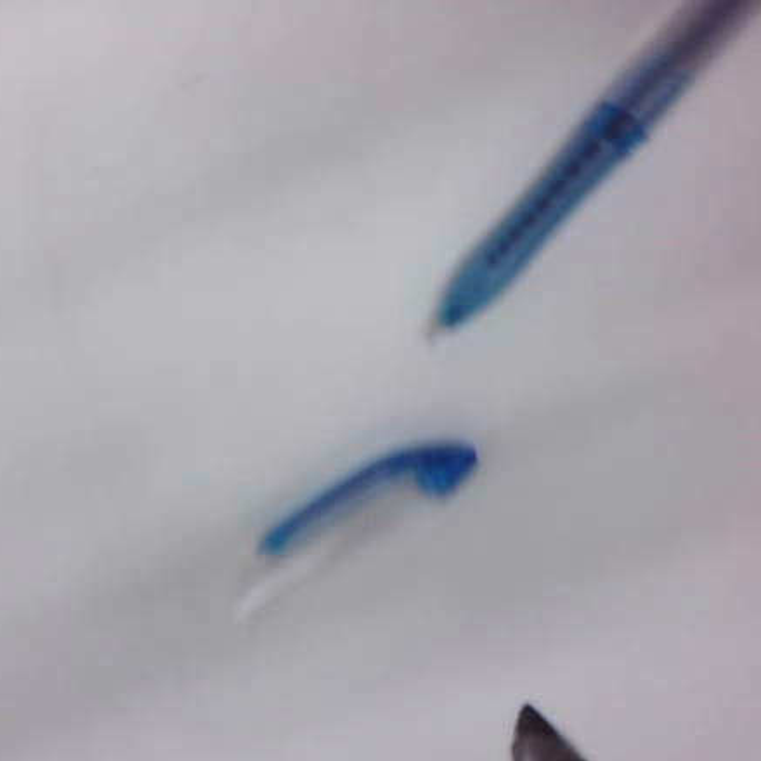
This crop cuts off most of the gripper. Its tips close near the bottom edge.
How far must I translate sideways so my jaws align with the pen at (x=657, y=78)?

Right 7.1 centimeters.

How far past the fingertips, in the pointing direction, is the pen at (x=657, y=78)?

9.0 centimeters.

gripper cam: up or down to line up with the pen at (x=657, y=78)?

Up.

